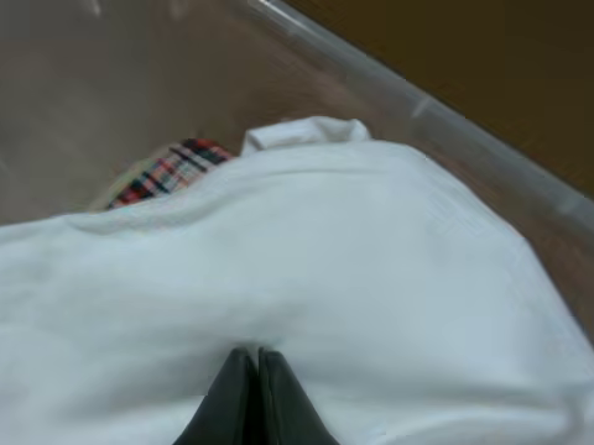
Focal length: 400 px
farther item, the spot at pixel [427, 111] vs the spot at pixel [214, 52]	The spot at pixel [214, 52].
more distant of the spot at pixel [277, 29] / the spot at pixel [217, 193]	The spot at pixel [277, 29].
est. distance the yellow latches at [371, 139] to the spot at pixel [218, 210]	No yellow latches in view.
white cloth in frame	True.
